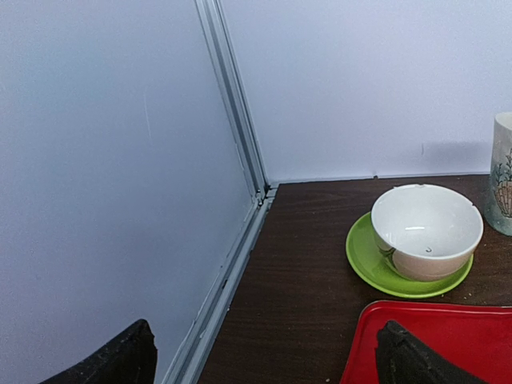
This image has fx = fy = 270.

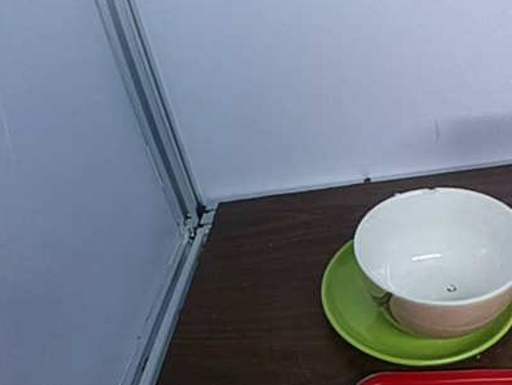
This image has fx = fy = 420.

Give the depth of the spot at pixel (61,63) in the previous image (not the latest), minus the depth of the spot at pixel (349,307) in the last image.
-0.139 meters
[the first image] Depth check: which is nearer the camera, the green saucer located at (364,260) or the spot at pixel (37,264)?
the spot at pixel (37,264)
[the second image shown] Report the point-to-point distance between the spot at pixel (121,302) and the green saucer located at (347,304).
~0.206 meters
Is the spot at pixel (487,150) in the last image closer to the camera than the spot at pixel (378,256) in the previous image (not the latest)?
no
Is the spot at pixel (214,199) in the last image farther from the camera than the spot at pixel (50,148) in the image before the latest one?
yes
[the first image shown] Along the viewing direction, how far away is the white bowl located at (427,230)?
~0.267 meters
